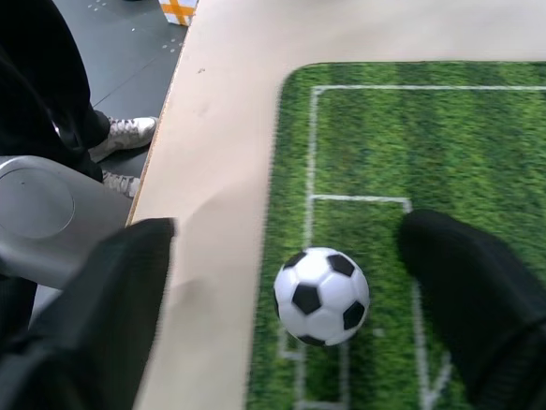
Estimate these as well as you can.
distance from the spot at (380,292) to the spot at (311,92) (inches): 3.1
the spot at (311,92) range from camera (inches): 5.5
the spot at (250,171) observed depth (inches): 4.9
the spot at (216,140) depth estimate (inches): 5.2
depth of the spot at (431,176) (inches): 4.6
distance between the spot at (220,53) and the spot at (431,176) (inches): 4.0
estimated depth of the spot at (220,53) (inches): 6.3
